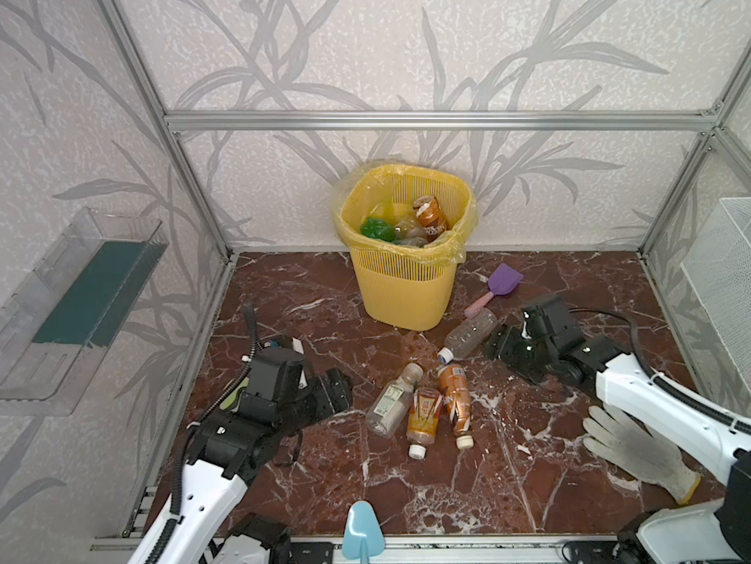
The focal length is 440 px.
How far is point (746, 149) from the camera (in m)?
0.915
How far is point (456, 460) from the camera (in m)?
0.871
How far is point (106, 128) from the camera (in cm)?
82.6
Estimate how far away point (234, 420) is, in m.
0.529
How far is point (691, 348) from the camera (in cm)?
109.6
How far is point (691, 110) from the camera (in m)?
0.971
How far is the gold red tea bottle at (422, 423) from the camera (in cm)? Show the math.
Edges: (416, 461), (428, 385)
Physical size ≈ 14.5 cm
Size in pixels = √((428 - 416)² + (461 - 385)²) = 77 px
Distance from the camera = focal length · physical size / size in pixels = 440 · 14.5 / 77 = 82.9 cm
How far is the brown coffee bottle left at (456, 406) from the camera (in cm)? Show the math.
Edges: (450, 363), (463, 449)
Physical size ≈ 16.9 cm
Size in pixels = √((463 - 450)² + (449 - 363)²) = 87 px
Distance from the camera = focal length · physical size / size in pixels = 440 · 16.9 / 87 = 85.5 cm
